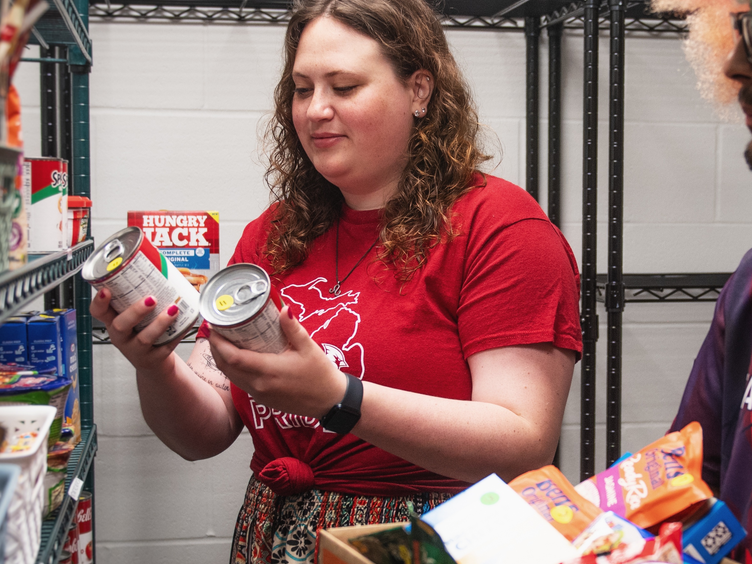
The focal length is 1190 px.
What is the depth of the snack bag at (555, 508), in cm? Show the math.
Opposite edges: (526, 472), (585, 529)
Real size ≈ 8.6 cm
Size in pixels = sqrt((585 - 526)^2 + (529 - 472)^2) = 82 px
Distance from the camera = focal length * real size / size in pixels = 1190 * 8.6 / 82 = 124.8 cm
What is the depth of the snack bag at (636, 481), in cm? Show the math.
Opposite edges: (576, 490), (700, 424)
Real size ≈ 14.3 cm
Size in pixels = sqrt((700 - 576)^2 + (490 - 424)^2) = 140 px
Distance from the camera = focal length * real size / size in pixels = 1190 * 14.3 / 140 = 121.5 cm
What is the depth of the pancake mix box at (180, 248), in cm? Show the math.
Opposite edges: (127, 223), (219, 223)
Real size ≈ 19.7 cm
Size in pixels = 219 - 127 = 92 px
Distance from the camera = focal length * real size / size in pixels = 1190 * 19.7 / 92 = 254.8 cm
